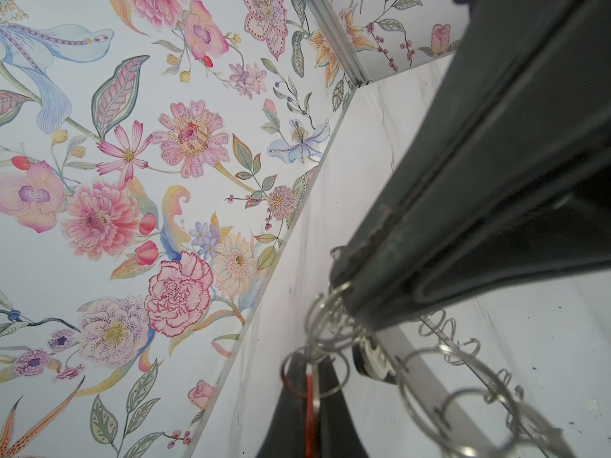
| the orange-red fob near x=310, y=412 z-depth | 7.3 centimetres |
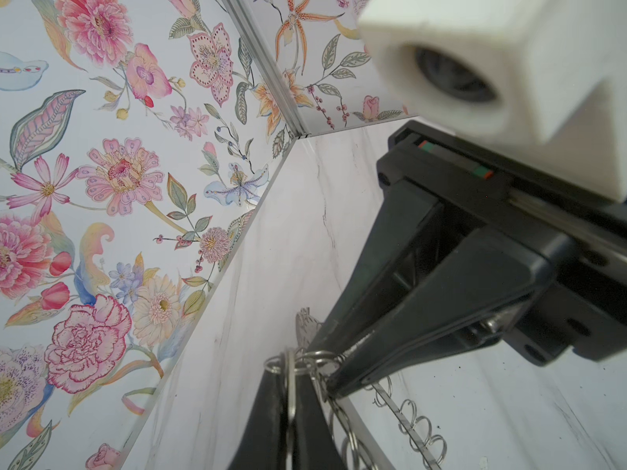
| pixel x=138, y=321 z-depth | 52.5 centimetres |
